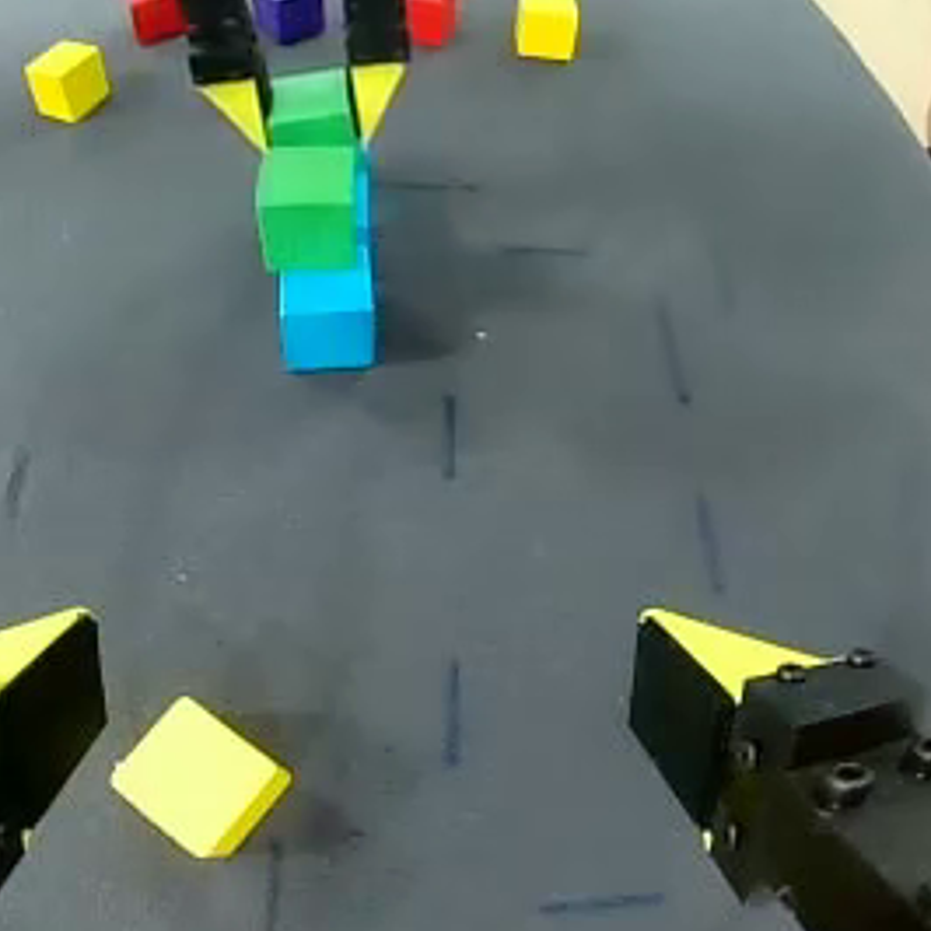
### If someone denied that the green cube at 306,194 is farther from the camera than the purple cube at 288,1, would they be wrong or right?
Right

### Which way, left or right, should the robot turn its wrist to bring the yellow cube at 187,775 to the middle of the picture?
Left

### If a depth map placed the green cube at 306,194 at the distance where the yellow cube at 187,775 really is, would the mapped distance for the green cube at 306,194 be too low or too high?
Too low

